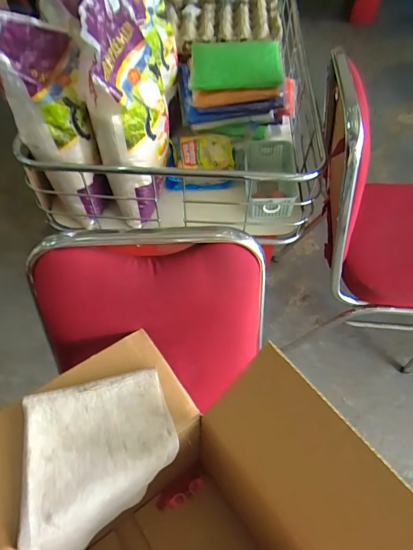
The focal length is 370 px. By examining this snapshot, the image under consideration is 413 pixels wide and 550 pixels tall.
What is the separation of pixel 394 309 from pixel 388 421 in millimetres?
440

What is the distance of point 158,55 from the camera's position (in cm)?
82.8

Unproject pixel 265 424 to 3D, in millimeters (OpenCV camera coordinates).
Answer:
(66, 169, 415)

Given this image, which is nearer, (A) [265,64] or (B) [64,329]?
(B) [64,329]

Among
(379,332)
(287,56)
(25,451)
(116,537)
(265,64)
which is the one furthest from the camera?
(379,332)

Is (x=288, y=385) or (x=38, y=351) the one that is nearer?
(x=288, y=385)

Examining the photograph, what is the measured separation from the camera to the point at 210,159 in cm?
92.9

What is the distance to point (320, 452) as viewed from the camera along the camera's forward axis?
0.39 m

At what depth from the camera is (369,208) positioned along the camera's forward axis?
42.31 inches

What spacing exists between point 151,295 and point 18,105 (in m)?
0.42

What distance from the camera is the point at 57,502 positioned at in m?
0.40

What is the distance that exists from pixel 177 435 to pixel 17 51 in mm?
642

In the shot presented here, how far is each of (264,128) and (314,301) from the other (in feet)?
2.40

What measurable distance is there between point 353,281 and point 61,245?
749mm

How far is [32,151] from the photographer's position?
716 millimetres

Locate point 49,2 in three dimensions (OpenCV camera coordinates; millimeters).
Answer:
(-299, -519, 697)

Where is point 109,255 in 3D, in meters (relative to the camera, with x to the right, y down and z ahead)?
(-0.119, -0.024, 0.452)

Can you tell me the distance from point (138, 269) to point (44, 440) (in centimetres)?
22.2

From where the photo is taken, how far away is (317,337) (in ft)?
4.29

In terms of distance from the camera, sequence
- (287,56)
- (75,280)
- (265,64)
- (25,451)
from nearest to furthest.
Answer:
(25,451), (75,280), (265,64), (287,56)

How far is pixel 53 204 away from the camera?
79.3 centimetres

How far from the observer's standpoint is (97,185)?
0.77 metres

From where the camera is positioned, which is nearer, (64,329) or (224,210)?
(64,329)
